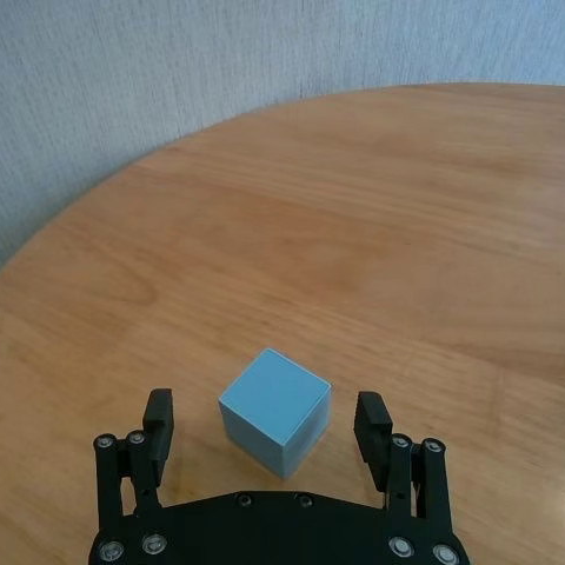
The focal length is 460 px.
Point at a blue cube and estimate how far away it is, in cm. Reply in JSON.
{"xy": [277, 405], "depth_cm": 16.5}
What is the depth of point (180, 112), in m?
0.37
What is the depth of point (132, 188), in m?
0.33
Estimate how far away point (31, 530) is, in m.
0.17
